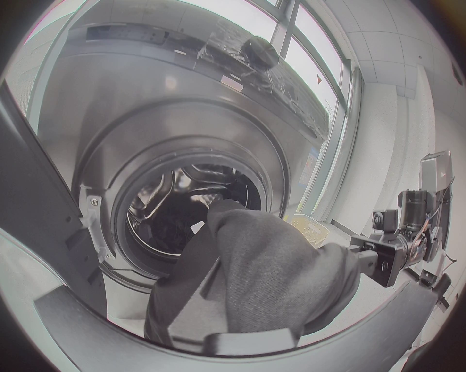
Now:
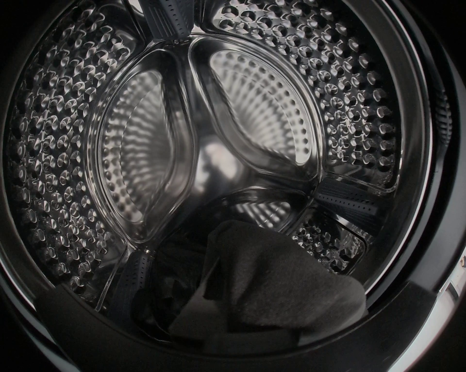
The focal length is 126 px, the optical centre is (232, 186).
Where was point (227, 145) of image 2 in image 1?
[185, 174]
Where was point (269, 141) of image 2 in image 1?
[205, 169]
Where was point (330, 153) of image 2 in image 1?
[239, 171]
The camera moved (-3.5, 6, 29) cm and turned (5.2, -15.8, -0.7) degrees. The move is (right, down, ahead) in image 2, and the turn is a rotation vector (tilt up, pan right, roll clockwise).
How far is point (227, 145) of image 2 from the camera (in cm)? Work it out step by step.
Match in image 1: (185, 174)
Lens distortion: small
Without the rotation = (185, 174) rotated by (-5.2, 15.8, 0.7) degrees = (222, 186)
Shift in y = 186 - 145 = 41 px
Pixels from centre = 186 - 186 = 0 px
Depth = (focal length * move down - pixels from centre * move ahead) / shift = (126 * 6 - 0 * 29) / 41 = (756 - 0) / 41 = 756 / 41 = 18.4 cm
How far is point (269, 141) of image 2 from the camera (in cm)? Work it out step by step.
Match in image 1: (205, 169)
Lens distortion: small
Without the rotation = (205, 169) rotated by (-5.2, 15.8, 0.7) degrees = (240, 181)
Shift in y = 181 - 141 = 40 px
Pixels from centre = 181 - 186 = -5 px
Depth = (focal length * move down - pixels from centre * move ahead) / shift = (126 * 6 - (-5) * 29) / 40 = (756 - (-145)) / 40 = 901 / 40 = 22.5 cm
